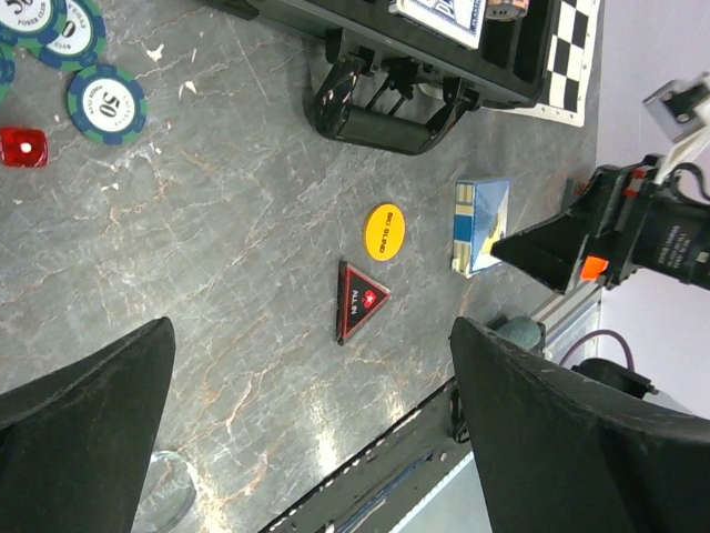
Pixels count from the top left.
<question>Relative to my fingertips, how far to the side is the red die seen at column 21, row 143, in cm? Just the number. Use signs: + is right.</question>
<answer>-13.1</answer>
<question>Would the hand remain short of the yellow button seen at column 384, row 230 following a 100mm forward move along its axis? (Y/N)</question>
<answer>Y</answer>
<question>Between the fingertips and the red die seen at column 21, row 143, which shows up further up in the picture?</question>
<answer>the red die seen at column 21, row 143</answer>
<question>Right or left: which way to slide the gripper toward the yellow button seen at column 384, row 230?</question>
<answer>right</answer>
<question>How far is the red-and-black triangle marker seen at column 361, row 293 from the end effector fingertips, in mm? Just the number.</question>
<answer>247</answer>
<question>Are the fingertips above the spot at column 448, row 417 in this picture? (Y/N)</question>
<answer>Y</answer>
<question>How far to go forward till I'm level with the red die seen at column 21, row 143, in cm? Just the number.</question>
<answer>10.0</answer>
